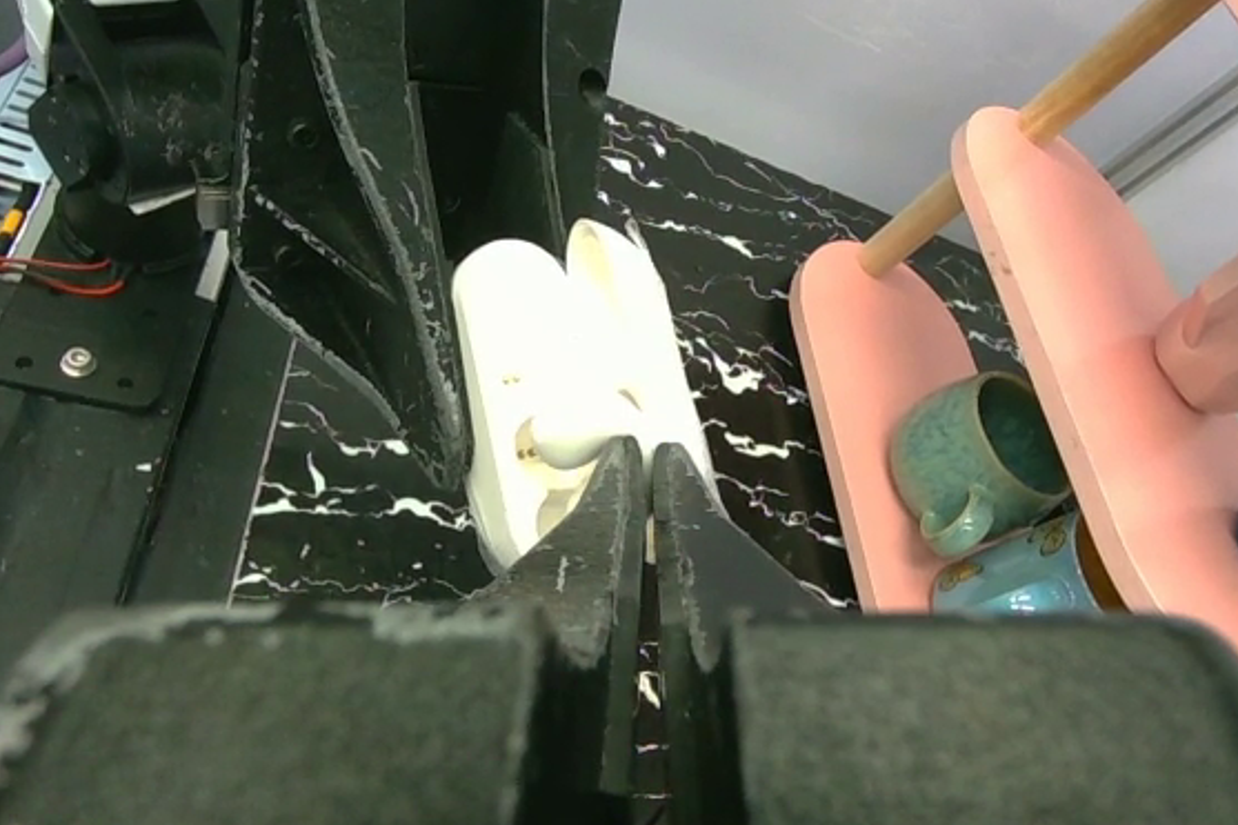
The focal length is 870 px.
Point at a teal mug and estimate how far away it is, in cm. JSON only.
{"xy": [976, 468], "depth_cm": 53.0}
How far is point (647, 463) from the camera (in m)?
0.14
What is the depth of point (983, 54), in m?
0.73
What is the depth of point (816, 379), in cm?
62.0
